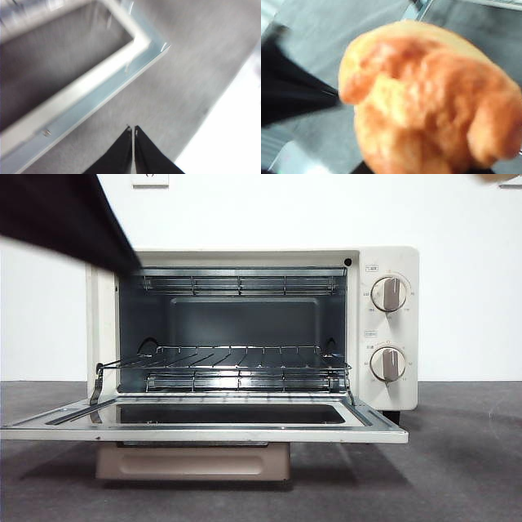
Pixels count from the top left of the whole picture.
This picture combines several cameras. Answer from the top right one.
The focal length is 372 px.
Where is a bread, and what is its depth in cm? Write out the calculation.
Pixel: (425, 109)
Endpoints: (344, 52), (477, 168)
Size in pixels = √((477 - 344)² + (168 - 52)²) = 176 px
Actual size ≈ 4.3 cm
Distance from the camera = focal length × actual size / size in pixels = 372 × 4.3 / 176 = 9.1 cm
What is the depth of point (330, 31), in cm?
66.8
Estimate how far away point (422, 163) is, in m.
0.080
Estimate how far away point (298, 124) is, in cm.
59.0
